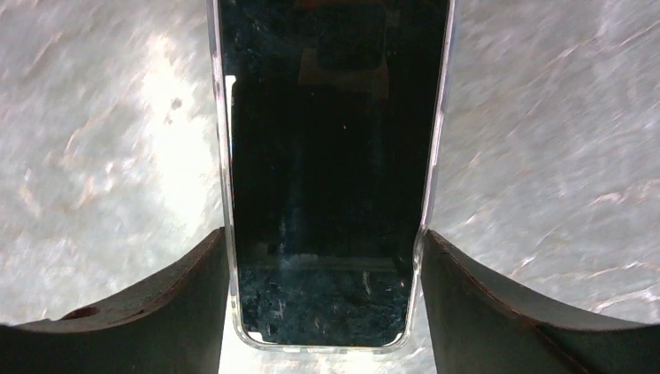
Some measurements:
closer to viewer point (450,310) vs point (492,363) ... Point (492,363)
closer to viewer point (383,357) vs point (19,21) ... Point (19,21)
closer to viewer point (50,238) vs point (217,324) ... Point (217,324)
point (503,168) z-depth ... 154mm
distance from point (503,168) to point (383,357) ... 111mm
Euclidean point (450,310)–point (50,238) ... 155mm
